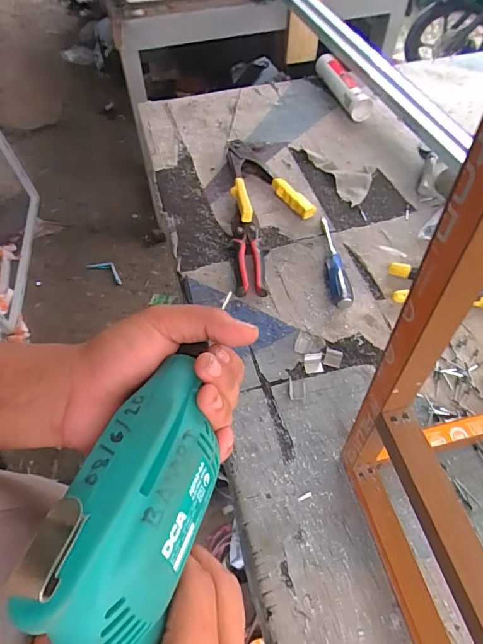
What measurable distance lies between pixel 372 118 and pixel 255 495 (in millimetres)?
828

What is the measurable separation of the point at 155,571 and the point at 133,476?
0.041m

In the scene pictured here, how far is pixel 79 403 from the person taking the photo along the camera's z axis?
0.255m

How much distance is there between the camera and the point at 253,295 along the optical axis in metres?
0.664

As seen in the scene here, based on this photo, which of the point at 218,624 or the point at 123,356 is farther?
the point at 123,356

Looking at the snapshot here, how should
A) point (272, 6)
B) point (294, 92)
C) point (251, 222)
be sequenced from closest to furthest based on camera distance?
1. point (251, 222)
2. point (294, 92)
3. point (272, 6)

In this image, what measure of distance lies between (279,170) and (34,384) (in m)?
0.721

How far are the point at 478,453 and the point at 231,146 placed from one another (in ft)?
2.260

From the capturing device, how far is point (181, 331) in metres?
0.267

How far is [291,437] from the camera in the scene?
53.0 cm

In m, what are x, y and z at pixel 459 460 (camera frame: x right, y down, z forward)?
(0.253, 0.161, 0.511)

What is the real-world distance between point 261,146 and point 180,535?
83.7cm

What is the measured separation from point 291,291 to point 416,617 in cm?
42.3

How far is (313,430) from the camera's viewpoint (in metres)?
0.535

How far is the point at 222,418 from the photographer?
25.4 centimetres

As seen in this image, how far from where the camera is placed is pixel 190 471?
0.718 feet

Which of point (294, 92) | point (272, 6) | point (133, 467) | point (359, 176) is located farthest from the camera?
point (272, 6)

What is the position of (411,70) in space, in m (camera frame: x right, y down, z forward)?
(0.422, -0.624, 1.096)

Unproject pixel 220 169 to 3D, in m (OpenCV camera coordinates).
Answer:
(-0.041, -0.295, 0.854)

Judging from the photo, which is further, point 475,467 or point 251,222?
point 251,222

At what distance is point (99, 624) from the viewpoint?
0.174 m

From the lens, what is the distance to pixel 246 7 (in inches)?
52.52

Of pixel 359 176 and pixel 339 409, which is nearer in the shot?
pixel 339 409
